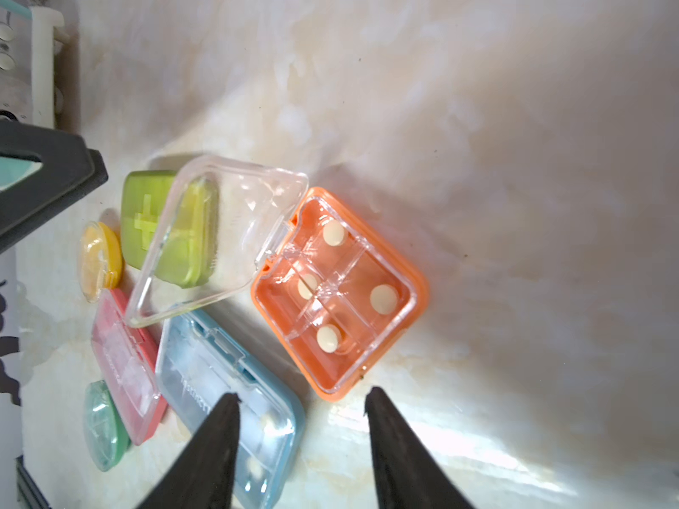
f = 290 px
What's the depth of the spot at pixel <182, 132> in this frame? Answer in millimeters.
210 mm
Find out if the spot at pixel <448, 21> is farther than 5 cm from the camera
Yes
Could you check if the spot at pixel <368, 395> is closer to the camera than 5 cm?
No
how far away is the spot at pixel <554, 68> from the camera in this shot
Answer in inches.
4.2 in
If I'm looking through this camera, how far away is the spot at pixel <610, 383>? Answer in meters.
0.102 m
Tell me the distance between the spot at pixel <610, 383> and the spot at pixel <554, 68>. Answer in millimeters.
98 mm
